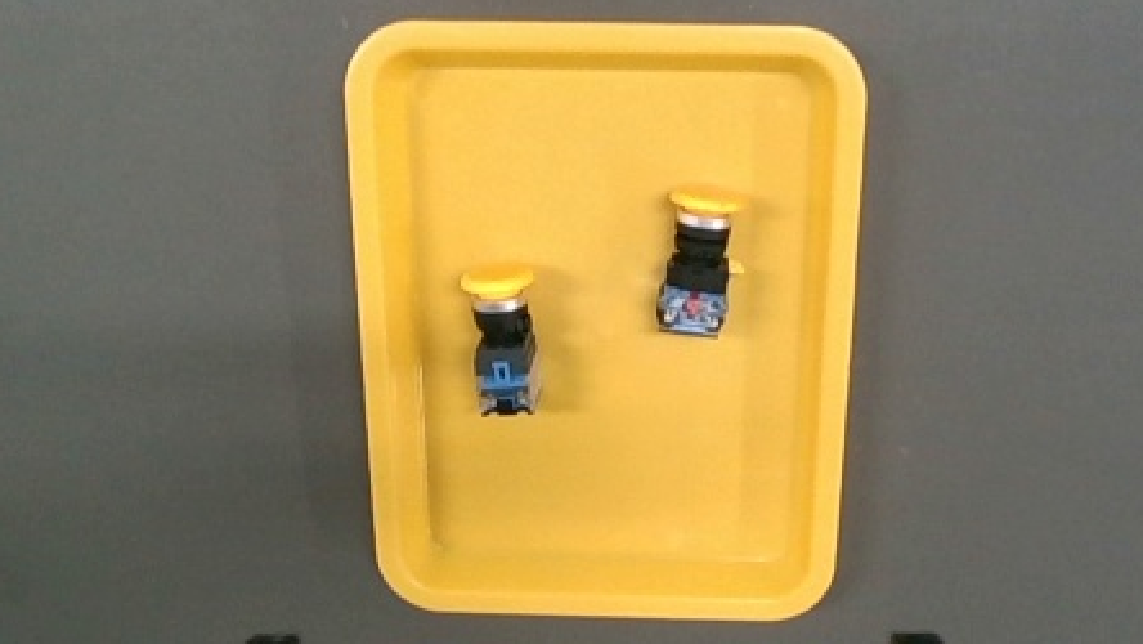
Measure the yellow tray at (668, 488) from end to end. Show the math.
Physical span ≈ 33.2 cm
Edge pixels: (596, 614), (606, 24)
Span in pixels = √((606 − 596)² + (614 − 24)²) = 590 px
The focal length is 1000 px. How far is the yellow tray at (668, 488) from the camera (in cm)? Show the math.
Distance from the camera = focal length × physical span ÷ span in pixels = 1000 × 33.2 ÷ 590 = 56.3 cm
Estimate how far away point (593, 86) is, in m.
0.53
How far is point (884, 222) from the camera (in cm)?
54.3
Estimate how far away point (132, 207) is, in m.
0.56
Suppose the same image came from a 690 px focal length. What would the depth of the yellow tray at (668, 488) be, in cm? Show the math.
Distance from the camera = focal length × physical span ÷ span in pixels = 690 × 33.2 ÷ 590 = 38.8 cm
